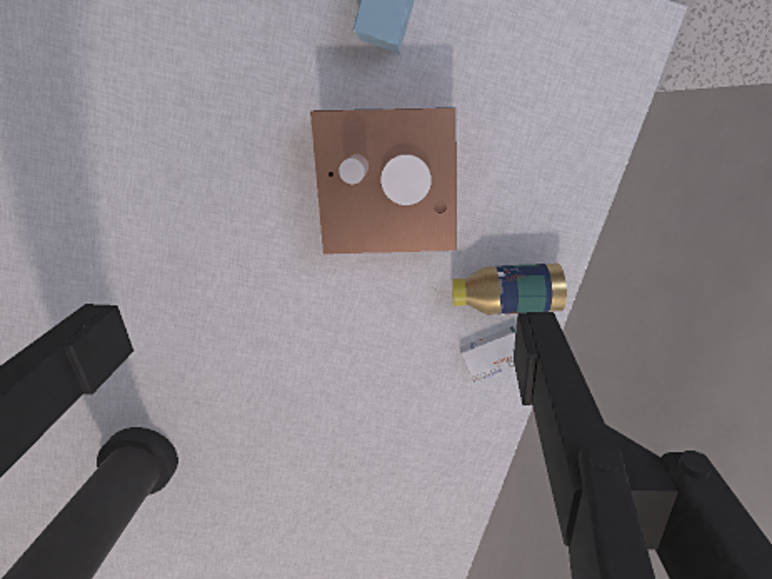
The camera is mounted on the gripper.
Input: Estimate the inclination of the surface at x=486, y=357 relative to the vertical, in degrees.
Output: 90°
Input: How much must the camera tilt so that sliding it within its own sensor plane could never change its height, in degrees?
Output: 22°
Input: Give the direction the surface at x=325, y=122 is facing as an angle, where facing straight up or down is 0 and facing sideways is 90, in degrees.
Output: 0°
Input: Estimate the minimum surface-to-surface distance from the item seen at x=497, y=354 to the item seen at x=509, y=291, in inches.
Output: 1.3 inches
